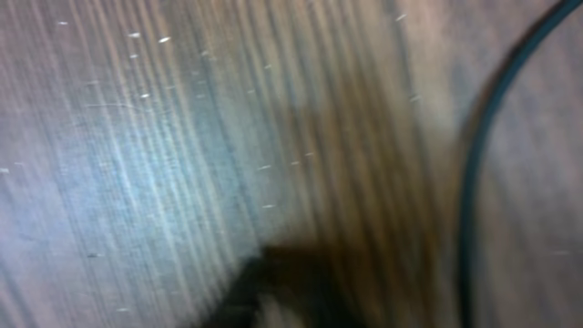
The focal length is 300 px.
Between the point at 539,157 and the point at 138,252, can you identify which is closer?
the point at 539,157

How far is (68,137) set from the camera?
0.107 m

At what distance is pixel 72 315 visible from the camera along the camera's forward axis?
11.5 cm

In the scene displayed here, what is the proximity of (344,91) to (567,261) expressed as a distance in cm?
8.4

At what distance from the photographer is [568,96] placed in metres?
0.083

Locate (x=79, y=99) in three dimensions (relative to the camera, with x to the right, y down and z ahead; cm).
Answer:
(-7.4, -2.2, 10.4)

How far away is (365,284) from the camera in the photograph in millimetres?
97

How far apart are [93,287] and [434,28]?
14.9 cm

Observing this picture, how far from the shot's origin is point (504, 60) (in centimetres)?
8.5

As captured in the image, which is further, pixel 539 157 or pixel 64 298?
pixel 64 298

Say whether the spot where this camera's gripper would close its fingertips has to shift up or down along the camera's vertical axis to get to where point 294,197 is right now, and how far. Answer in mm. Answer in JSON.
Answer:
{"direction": "up", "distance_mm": 23}

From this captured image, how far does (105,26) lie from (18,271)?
101 millimetres

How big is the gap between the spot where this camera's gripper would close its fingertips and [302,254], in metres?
0.008

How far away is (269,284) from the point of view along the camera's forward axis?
0.102 meters

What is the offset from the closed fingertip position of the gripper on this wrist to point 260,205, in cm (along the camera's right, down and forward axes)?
(-0.9, -2.0, 0.5)

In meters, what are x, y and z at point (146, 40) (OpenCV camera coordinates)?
(-0.048, -0.041, 0.099)

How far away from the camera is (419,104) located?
8.9cm

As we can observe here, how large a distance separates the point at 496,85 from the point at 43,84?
0.495 feet

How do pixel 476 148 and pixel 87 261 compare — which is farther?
pixel 87 261

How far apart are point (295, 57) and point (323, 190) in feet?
0.141

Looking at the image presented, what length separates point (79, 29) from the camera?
0.101 m

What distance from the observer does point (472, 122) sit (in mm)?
88

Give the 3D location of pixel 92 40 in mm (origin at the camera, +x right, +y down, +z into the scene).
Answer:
(-68, -42, 101)

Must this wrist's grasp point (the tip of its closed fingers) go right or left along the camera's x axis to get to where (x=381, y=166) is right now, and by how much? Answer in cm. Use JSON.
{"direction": "right", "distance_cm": 2.9}

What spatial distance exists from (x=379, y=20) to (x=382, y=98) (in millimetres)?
23
